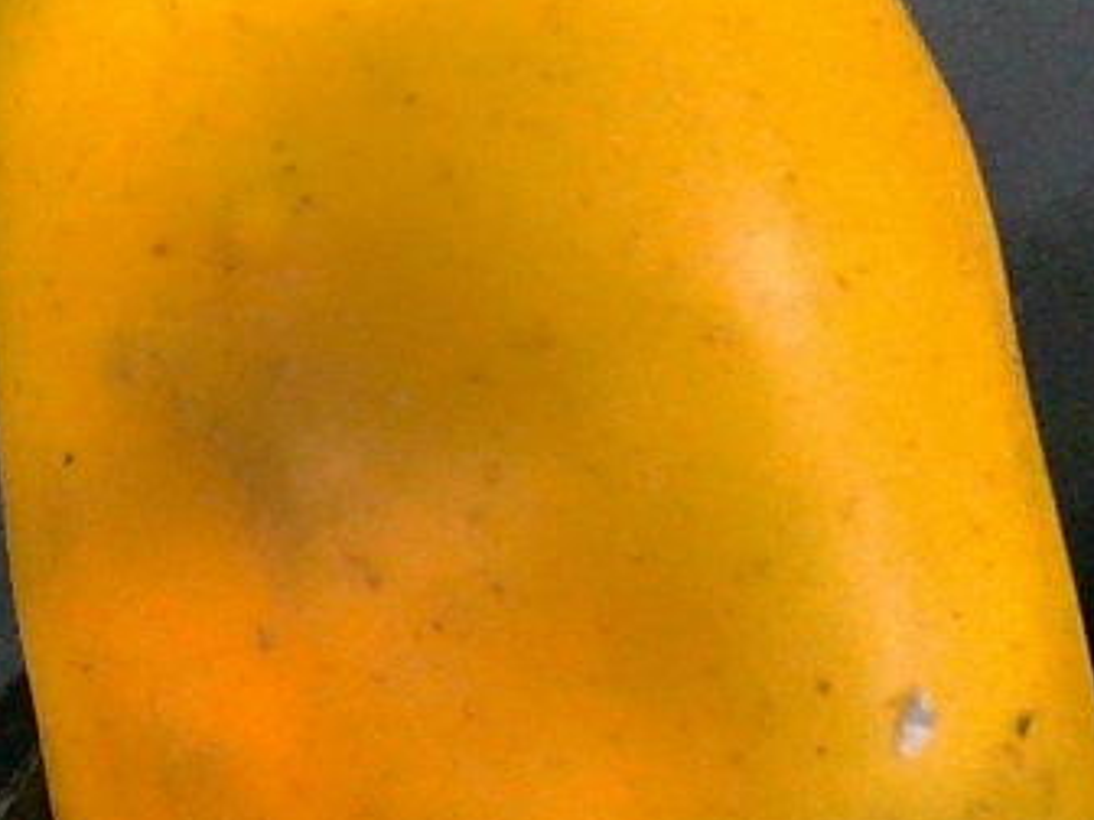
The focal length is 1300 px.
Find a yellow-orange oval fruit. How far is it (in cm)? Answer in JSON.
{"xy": [564, 691], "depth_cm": 6.1}
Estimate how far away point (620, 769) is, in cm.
6.0
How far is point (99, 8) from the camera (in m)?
0.07
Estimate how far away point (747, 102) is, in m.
0.06
